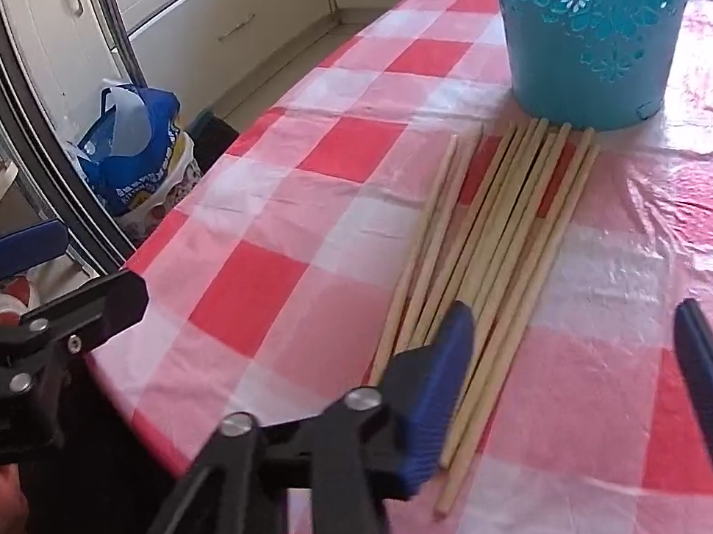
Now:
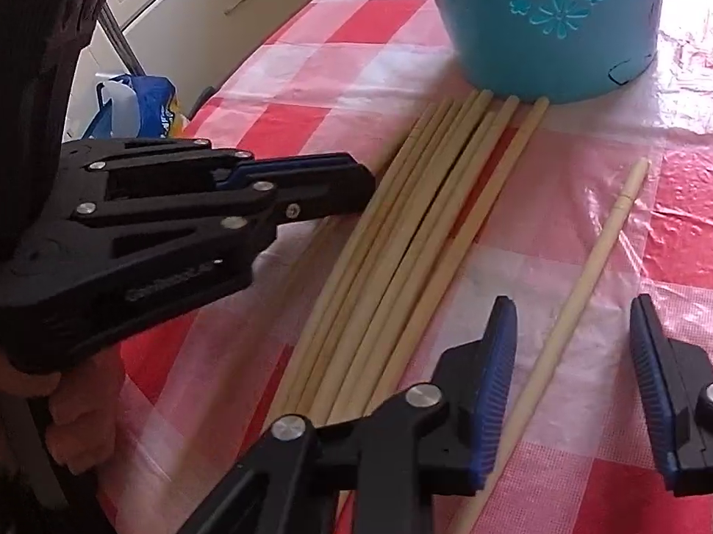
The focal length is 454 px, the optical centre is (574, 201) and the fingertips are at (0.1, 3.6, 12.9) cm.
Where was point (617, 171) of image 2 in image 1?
[648, 176]
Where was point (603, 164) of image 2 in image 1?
[638, 172]
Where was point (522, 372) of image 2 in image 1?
[603, 298]
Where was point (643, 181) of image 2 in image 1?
[667, 182]
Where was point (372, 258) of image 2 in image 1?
[477, 231]
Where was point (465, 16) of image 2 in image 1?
[532, 62]
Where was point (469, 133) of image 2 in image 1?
[537, 148]
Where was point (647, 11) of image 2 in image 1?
[666, 67]
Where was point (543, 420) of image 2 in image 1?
[622, 326]
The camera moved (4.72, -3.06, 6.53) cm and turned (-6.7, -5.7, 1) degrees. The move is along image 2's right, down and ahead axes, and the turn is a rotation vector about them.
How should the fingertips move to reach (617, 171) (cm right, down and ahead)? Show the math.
Same point in image 1: (648, 176)
Lens distortion: small
With the camera's turn undone = (648, 176) rotated by (6.7, 5.7, -1) degrees = (696, 119)
Parallax in x = 696 − 617 = 79 px
Pixels from centre = 696 − 574 = 122 px
Depth = (focal length × move right − pixels from centre × move ahead) ÷ parallax = (454 × 4.72 − 122 × 6.53) ÷ 79 = (2142.88 − 796.66) ÷ 79 = 1346.22 ÷ 79 = 17.0 cm
Right of the camera = (x − centre x) × depth ÷ focal length = (617 − 574) × 17.0 ÷ 454 = 1.6 cm
Down from the camera = (y − centre y) × depth ÷ focal length = (171 − 201) × 17.0 ÷ 454 = -1.1 cm
Offset = (right, down, depth) − fingertips = (1.6, -1.1, 17.0) − (0.1, 3.6, 12.9) = (1.5, -4.7, 4.1) cm
Is that point where the fingertips would close? no
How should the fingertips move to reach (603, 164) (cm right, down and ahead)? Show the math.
Same point in image 1: (638, 172)
Lens distortion: small
With the camera's turn undone = (638, 172) rotated by (6.7, 5.7, -1) degrees = (685, 115)
Parallax in x = 685 − 603 = 82 px
Pixels from centre = 685 − 574 = 111 px
Depth = (focal length × move right − pixels from centre × move ahead) ÷ parallax = (454 × 4.72 − 111 × 6.53) ÷ 82 = (2142.88 − 724.83) ÷ 82 = 1418.05 ÷ 82 = 17.3 cm
Right of the camera = (x − centre x) × depth ÷ focal length = (603 − 574) × 17.3 ÷ 454 = 1.1 cm
Down from the camera = (y − centre y) × depth ÷ focal length = (164 − 201) × 17.3 ÷ 454 = -1.4 cm
Offset = (right, down, depth) − fingertips = (1.1, -1.4, 17.3) − (0.1, 3.6, 12.9) = (1.0, -5.0, 4.4) cm
Is that point where the fingertips would close? no
